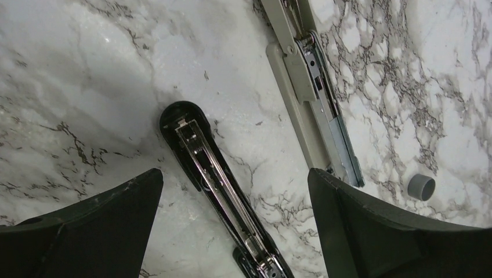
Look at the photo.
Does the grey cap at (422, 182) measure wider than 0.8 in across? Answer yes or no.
yes
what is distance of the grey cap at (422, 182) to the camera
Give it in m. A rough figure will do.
0.31 m
